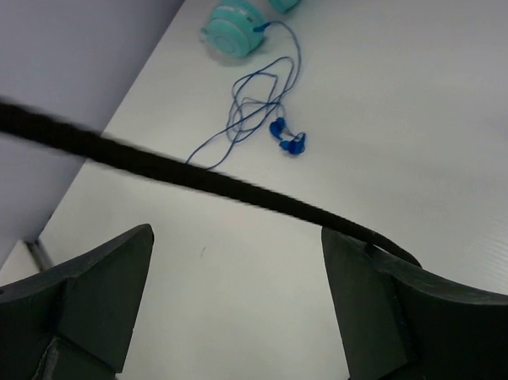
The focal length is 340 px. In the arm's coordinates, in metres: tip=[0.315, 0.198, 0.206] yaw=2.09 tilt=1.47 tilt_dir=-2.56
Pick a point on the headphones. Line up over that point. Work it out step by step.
Headphones: at (232, 30)
Where the gripper would land: (364, 309)
Offset right in the picture ≈ -0.085 m
Offset up in the picture ≈ 0.368 m
Picture right, in the arm's axes = (cos(yaw), sin(yaw)) = (cos(2.09), sin(2.09)) = (-0.496, 0.868)
Picture up, in the arm's axes = (-sin(yaw), cos(yaw)) = (-0.868, -0.496)
Move = offset right × picture right + offset up × picture up = -0.085 × (-0.496, 0.868) + 0.368 × (-0.868, -0.496) = (-0.277, -0.256) m
Target = tip + move = (0.315, 0.198) + (-0.277, -0.256) = (0.038, -0.058) m
Length of the move = √((-0.277)² + (-0.256)²) = 0.377 m
Lined up before the move (within 0.02 m)? 0.377 ≥ 0.02, so no
